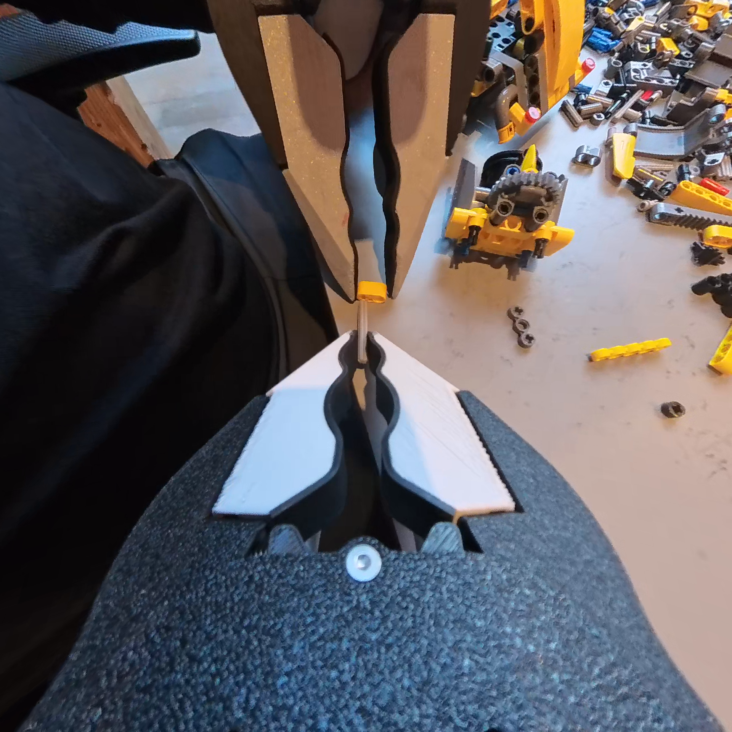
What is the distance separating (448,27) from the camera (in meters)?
0.107

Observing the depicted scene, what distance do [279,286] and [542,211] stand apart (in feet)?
0.648

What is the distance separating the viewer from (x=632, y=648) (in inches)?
1.80

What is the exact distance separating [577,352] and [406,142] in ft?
0.420

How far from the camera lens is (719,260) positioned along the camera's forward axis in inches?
6.78

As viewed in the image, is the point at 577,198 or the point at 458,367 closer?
the point at 458,367

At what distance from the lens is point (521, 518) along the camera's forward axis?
0.206 feet

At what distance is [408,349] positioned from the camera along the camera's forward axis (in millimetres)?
157

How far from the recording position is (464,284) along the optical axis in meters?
0.170

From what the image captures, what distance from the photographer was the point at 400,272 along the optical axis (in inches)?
5.94

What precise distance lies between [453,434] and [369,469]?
67mm

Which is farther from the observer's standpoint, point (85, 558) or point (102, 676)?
point (85, 558)

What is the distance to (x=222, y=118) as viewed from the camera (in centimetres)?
117.7

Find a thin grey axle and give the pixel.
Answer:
(361,328)

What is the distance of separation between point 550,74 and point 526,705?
26.2 centimetres

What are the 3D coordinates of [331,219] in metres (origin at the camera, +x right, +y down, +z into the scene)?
(-0.015, -0.062, 0.130)

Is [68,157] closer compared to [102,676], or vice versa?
[102,676]

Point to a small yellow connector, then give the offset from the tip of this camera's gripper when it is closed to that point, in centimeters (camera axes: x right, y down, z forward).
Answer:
[371,291], offset (0.3, -2.4, 0.6)

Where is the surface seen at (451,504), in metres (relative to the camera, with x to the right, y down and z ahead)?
(0.018, 0.029, 0.065)
